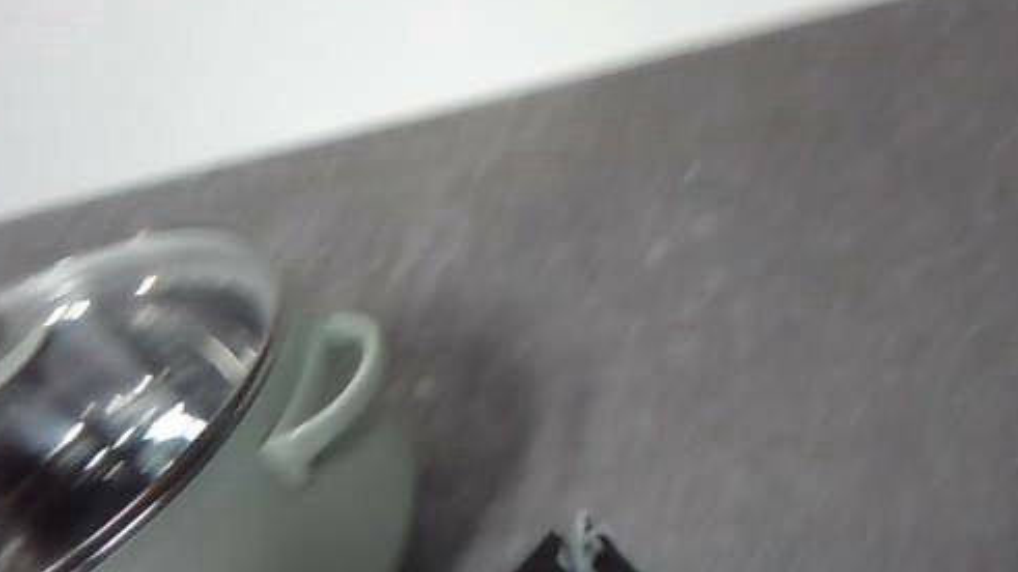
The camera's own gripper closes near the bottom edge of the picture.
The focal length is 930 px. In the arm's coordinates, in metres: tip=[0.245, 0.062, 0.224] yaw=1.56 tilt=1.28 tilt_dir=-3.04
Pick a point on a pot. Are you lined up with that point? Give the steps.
Pot: pixel (177, 541)
Going straight down, the gripper lands: below the picture
Gap right in the picture ≈ -0.179 m
Gap up in the picture ≈ 0.126 m
Picture right, in the arm's axes = (cos(yaw), sin(yaw)) = (cos(1.56), sin(1.56)) = (0.011, 1.000)
Picture up, in the arm's axes = (-sin(yaw), cos(yaw)) = (-1.000, 0.011)
Move = gap right * picture right + gap up * picture up = -0.179 * (0.011, 1.000) + 0.126 * (-1.000, 0.011) = (-0.128, -0.178) m
New position = tip + move = (0.245, 0.062) + (-0.128, -0.178) = (0.117, -0.116) m
Length of the move = sqrt((-0.128)^2 + (-0.178)^2) = 0.219 m
Lined up (within 0.02 m)? 0.219 >= 0.02, so no
